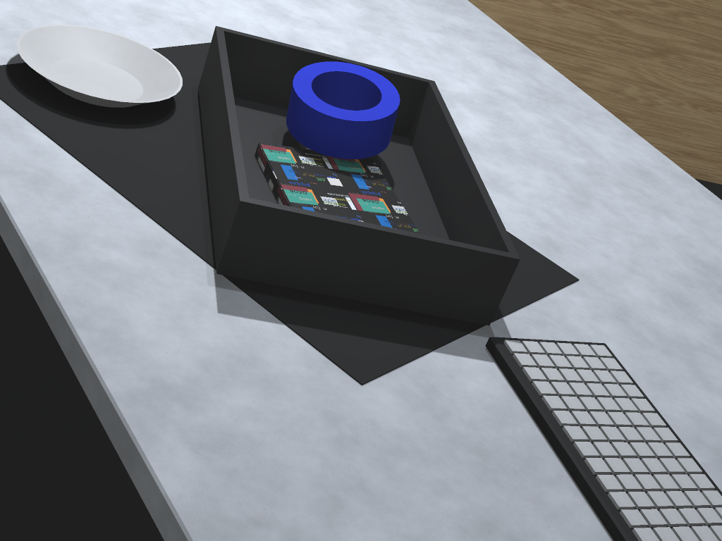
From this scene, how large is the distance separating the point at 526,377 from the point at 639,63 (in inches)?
126.33

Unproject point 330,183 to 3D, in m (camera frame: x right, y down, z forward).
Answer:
(-0.031, -0.088, 1.214)

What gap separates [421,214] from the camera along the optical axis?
125.9 centimetres

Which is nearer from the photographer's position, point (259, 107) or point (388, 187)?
point (388, 187)

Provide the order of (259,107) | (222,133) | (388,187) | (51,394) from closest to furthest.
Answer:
(222,133), (388,187), (259,107), (51,394)

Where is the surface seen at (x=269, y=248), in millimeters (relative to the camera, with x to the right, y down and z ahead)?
(-78, -19, 1034)

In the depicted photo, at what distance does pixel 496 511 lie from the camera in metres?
0.895

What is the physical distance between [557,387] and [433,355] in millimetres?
109

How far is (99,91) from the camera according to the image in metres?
1.252

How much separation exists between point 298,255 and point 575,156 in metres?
0.622

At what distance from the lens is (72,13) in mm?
1412

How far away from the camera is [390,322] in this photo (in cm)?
106.5

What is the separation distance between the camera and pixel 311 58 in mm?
1344

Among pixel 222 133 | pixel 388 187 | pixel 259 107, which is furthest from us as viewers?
pixel 259 107

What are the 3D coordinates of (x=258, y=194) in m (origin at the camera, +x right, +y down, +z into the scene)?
(-0.100, -0.075, 1.180)

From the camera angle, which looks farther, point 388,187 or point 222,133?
point 388,187

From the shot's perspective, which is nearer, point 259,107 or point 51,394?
point 259,107

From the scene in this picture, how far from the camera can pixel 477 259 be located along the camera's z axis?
107.4 cm

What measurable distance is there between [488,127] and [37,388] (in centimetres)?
112.9

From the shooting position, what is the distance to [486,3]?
381.5 cm

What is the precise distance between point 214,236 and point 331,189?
0.547 feet

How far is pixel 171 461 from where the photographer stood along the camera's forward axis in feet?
2.708

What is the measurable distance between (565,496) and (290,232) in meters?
0.316
